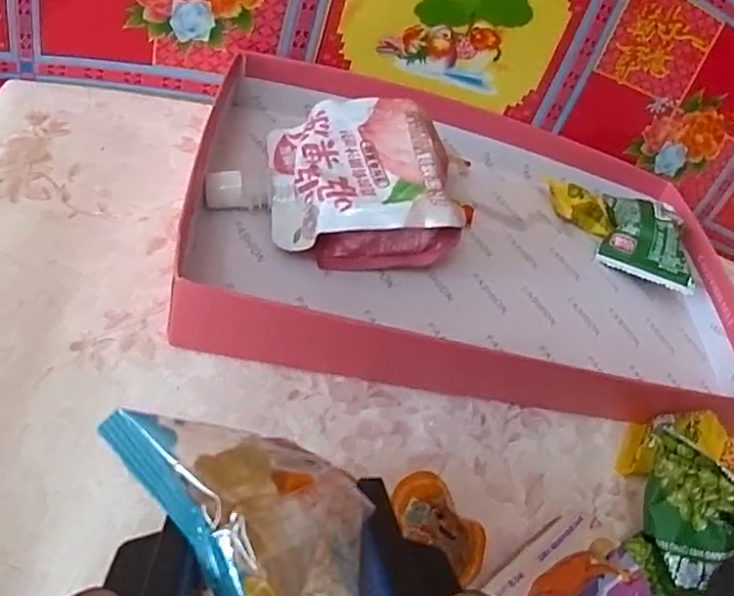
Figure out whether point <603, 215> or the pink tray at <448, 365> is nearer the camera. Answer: the pink tray at <448, 365>
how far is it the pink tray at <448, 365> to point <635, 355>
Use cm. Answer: 12.5 cm
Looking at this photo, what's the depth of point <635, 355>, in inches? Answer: 10.6 in
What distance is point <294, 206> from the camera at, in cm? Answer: 22.9 cm
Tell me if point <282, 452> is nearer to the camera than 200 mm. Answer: yes
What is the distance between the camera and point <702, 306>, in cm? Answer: 30.6 cm
